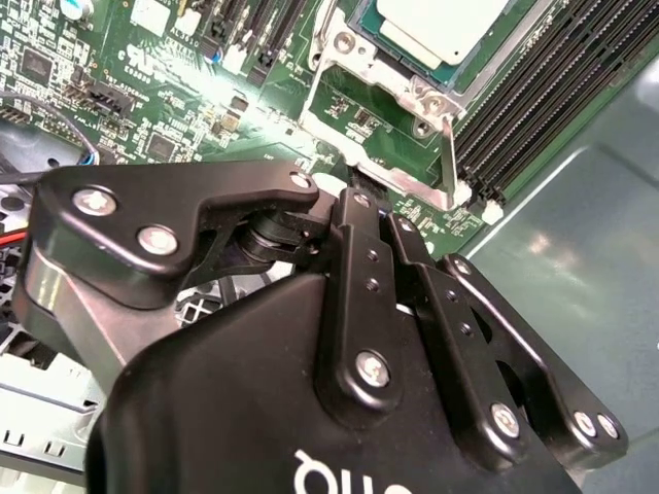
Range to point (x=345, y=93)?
0.183 m

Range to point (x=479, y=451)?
0.069 m

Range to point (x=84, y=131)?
0.194 m

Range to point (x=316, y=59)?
0.175 m

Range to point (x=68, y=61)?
0.176 m

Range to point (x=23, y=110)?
0.189 m

